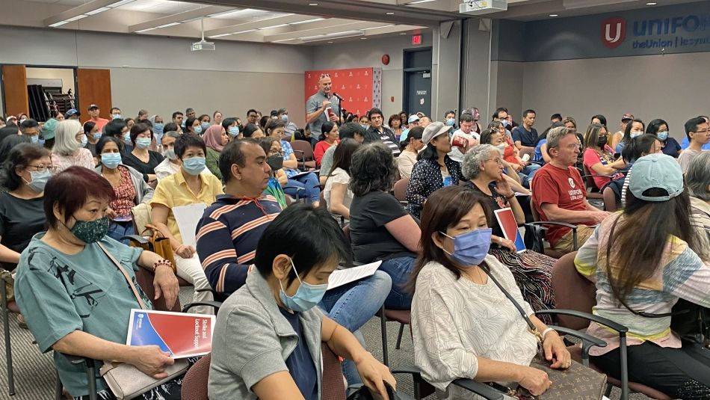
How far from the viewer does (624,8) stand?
1118 cm

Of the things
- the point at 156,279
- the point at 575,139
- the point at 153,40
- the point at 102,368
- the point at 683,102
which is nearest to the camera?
the point at 102,368

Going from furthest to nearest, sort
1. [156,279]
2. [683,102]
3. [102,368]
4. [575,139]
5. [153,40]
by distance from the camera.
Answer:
1. [153,40]
2. [683,102]
3. [575,139]
4. [156,279]
5. [102,368]

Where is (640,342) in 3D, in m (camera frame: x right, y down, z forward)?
(1.08, 0.54, 2.12)

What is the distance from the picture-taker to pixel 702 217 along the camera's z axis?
247 cm

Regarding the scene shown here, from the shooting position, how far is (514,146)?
27.9ft

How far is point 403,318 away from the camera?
2.68 metres

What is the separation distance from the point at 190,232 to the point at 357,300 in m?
1.35

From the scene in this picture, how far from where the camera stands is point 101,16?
47.4 ft

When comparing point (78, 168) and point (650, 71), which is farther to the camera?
point (650, 71)

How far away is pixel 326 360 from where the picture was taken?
1629 millimetres

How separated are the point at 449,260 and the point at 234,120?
7.00 meters

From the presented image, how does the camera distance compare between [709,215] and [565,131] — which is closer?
[709,215]

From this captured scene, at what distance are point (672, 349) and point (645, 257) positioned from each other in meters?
0.37

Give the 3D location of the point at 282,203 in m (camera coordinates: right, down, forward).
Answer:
(-0.51, 0.03, 3.92)

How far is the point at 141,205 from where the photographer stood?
351cm

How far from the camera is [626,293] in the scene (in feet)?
6.83

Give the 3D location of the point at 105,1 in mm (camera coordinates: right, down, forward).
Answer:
(-4926, -3914, 11070)

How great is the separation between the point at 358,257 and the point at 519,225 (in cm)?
142

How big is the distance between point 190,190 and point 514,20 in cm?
1110

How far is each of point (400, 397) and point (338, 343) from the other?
23 centimetres

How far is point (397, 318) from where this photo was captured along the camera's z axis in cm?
270

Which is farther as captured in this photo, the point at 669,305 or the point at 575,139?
the point at 575,139
